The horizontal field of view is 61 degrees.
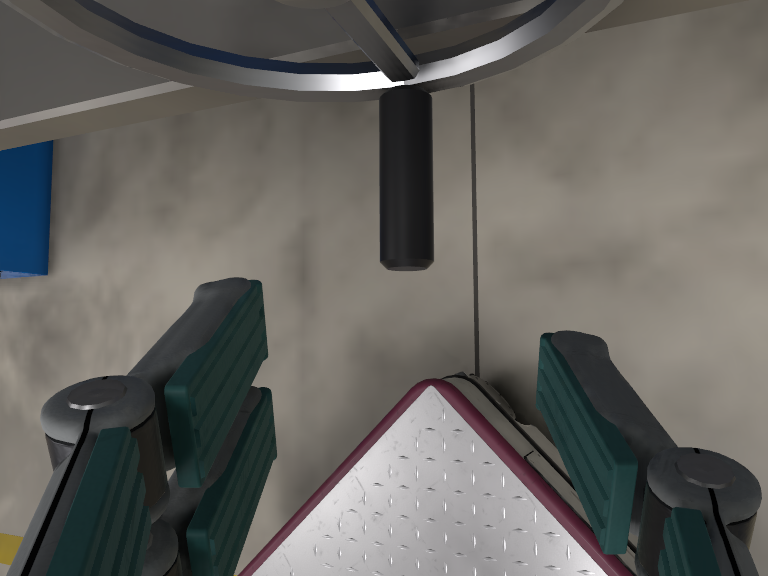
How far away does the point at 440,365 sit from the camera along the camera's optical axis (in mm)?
1129

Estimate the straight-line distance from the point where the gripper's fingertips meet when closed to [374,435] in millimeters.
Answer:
802

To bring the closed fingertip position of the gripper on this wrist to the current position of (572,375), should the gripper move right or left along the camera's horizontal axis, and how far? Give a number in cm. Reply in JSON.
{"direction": "right", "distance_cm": 3.2}

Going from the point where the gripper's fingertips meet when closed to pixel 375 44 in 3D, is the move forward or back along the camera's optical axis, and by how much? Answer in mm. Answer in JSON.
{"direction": "forward", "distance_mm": 62}

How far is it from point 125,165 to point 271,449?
4.897 ft

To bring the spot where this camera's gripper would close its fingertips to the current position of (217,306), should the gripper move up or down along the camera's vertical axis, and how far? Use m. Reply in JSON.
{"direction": "up", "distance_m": 0.021}

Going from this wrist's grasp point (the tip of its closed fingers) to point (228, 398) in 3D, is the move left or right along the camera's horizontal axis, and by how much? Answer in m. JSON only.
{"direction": "left", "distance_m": 0.032}

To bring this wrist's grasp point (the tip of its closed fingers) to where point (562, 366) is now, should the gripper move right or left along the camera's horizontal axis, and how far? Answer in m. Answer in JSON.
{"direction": "right", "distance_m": 0.031}

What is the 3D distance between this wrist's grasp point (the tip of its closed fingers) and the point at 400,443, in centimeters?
78.5

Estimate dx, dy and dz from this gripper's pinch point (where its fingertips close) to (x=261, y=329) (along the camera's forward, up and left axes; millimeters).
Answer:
(7, 15, 30)

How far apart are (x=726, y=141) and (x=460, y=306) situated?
47.8cm

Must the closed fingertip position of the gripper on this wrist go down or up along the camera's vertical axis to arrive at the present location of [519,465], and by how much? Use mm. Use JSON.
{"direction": "down", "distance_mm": 201}

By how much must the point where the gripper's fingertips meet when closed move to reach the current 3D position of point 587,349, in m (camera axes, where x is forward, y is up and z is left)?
(0.001, 0.012, -0.037)

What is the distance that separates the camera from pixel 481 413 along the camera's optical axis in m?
0.872

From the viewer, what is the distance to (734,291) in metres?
0.946

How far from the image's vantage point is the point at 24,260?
151.7cm

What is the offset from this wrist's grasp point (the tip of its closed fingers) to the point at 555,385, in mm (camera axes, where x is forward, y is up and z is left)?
(-2, 5, -30)

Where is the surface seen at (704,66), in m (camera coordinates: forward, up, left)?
(0.987, 0.336, -0.487)

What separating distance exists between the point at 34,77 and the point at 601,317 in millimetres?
881

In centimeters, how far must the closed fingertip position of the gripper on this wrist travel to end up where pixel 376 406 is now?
106.2
